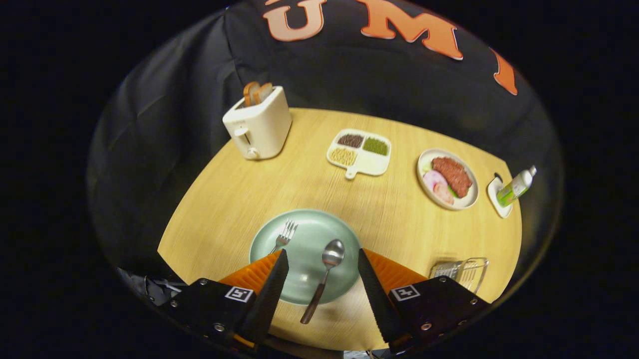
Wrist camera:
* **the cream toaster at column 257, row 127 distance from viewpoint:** 35.8cm
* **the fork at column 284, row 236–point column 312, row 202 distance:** 10.9cm
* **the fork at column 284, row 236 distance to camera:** 31.0cm
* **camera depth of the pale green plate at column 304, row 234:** 31.3cm
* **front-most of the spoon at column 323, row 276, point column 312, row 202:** the spoon at column 323, row 276
